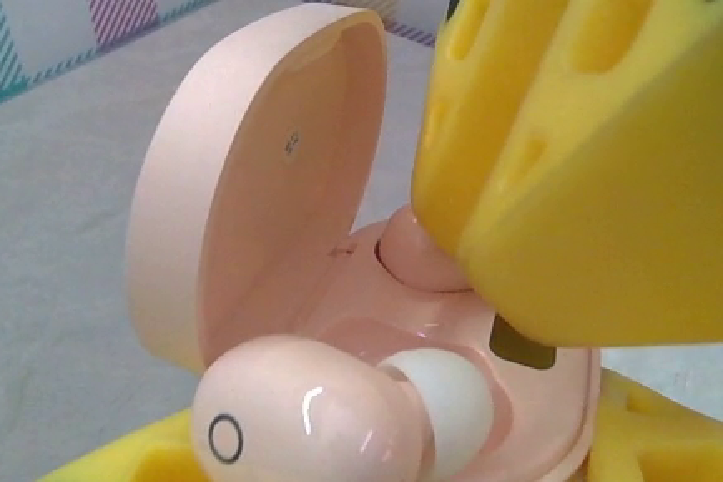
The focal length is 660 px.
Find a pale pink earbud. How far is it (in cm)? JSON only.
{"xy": [313, 436], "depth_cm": 5.1}
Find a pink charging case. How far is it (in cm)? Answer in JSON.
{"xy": [246, 251], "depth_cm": 7.1}
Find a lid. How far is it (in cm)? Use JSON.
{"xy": [265, 140], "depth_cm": 7.0}
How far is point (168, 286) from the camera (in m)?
0.06
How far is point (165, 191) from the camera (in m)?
0.06
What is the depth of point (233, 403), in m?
0.05
